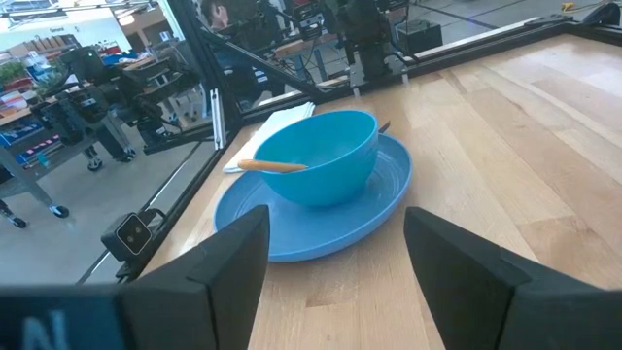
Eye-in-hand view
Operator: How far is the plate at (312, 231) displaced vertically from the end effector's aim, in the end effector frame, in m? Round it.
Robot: down 0.12
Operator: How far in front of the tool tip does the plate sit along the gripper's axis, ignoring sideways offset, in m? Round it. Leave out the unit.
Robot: 0.21
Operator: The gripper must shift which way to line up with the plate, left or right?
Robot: left
